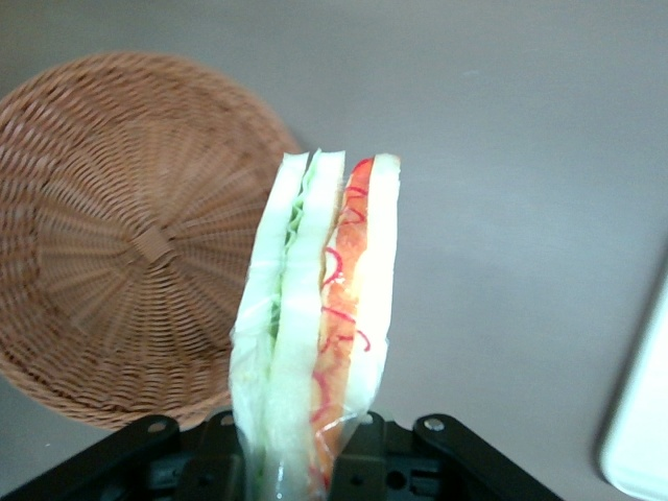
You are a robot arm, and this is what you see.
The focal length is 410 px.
How far off is the sandwich at (319, 335) from whoever took this picture, in inches?
=> 4.7in
How far off is the basket at (125, 241) from whoever took this picture, in inches?
=> 13.7in
How far off is point (48, 82) from whoever took this picture, in inches?
=> 11.8in
How far off is point (45, 381) from whoever took this picture, in inches?
=> 12.8in
